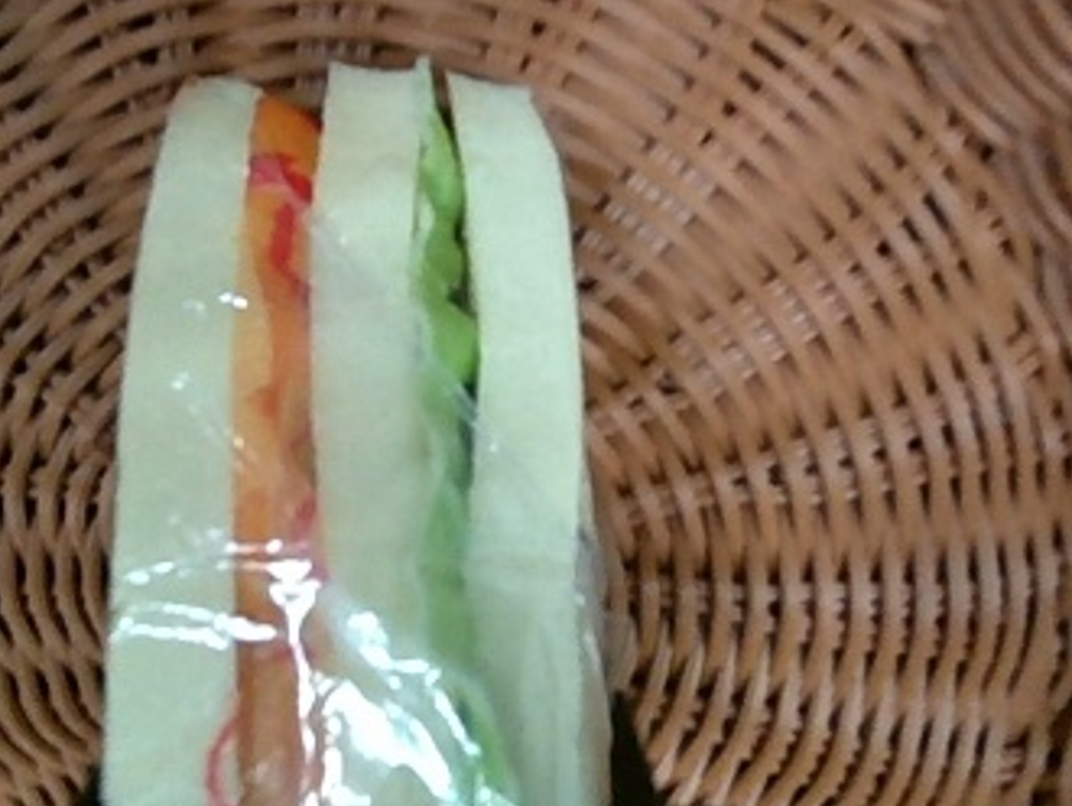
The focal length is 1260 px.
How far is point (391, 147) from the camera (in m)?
0.154
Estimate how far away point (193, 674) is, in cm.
12.3
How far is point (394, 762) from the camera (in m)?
0.124
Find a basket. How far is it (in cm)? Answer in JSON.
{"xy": [1067, 430], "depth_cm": 18.5}
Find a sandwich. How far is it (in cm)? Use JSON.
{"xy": [345, 560], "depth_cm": 13.0}
